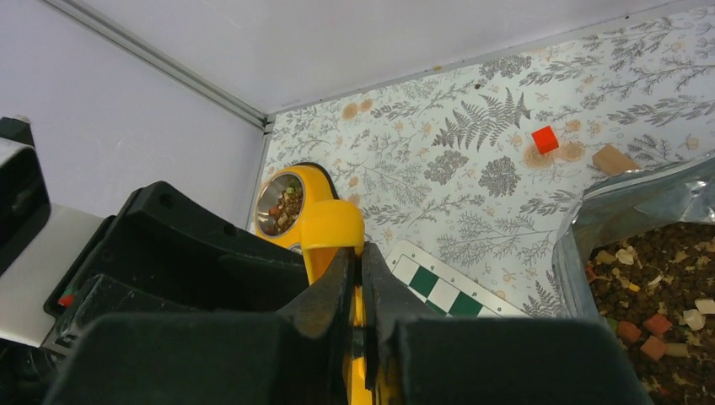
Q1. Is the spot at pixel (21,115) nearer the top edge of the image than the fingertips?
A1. yes

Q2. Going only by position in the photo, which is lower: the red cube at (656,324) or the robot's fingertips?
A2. the red cube at (656,324)

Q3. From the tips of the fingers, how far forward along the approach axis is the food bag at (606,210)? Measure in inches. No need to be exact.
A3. 2 inches

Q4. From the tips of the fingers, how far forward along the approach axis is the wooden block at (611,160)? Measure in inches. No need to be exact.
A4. 9 inches

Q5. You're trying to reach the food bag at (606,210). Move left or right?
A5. right

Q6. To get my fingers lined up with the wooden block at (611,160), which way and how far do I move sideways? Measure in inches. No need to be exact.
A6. 12 inches to the right

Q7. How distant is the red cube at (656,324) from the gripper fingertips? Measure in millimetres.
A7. 293 millimetres

